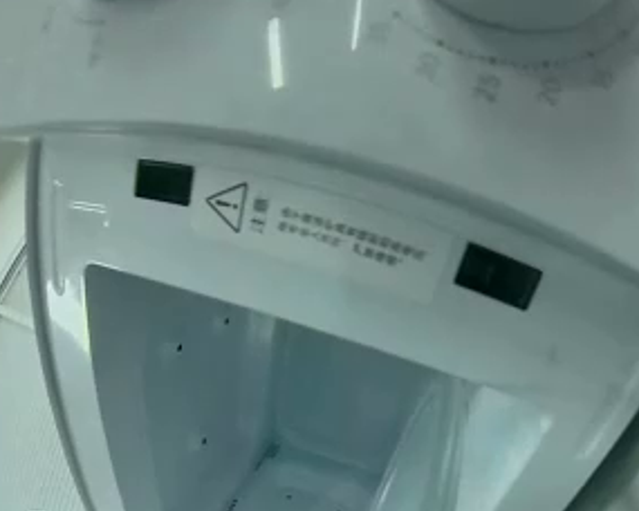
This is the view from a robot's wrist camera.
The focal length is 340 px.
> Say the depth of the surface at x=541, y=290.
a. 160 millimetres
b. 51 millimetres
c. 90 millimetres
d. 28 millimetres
c
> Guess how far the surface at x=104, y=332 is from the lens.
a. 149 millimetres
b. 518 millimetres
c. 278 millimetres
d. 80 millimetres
a
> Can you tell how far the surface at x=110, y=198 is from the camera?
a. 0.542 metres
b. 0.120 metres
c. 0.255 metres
b
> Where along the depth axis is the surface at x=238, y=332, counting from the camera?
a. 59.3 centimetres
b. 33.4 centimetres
b
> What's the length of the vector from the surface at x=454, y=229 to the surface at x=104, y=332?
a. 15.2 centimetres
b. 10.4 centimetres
a
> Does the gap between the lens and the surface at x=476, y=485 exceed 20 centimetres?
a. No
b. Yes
a
